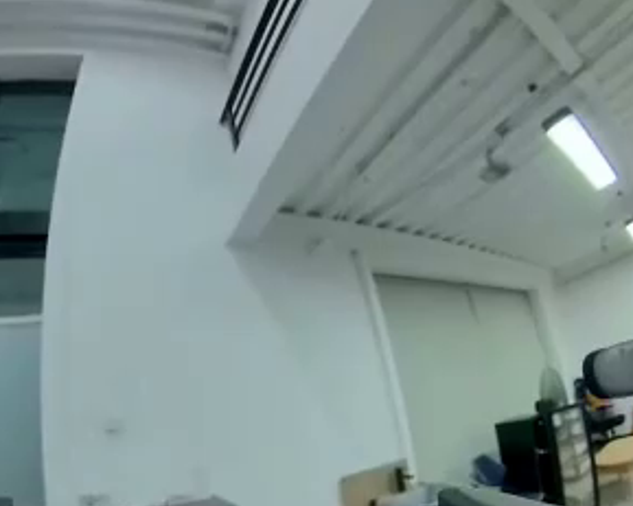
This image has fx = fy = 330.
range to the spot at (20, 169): 202 centimeters
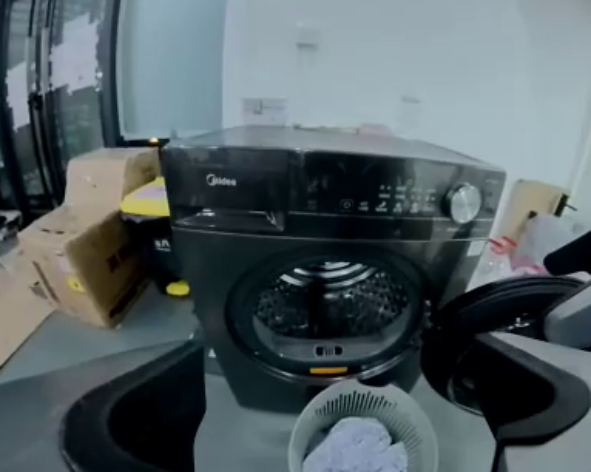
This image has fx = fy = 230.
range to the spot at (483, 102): 84 centimeters
